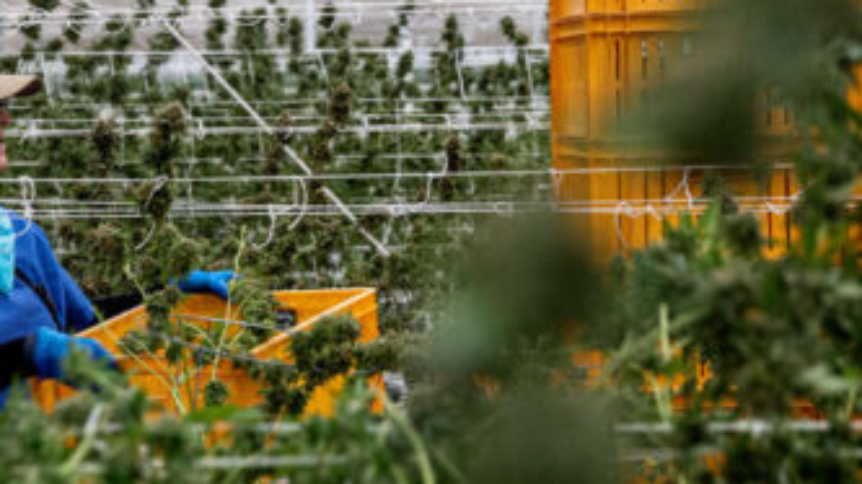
Query: What's the physical length of the yellow plastic crate seen at (x=229, y=374), in centimeters? Roughly is fine. Reply in plain English.
Result: The length of the yellow plastic crate seen at (x=229, y=374) is about 58 centimetres.
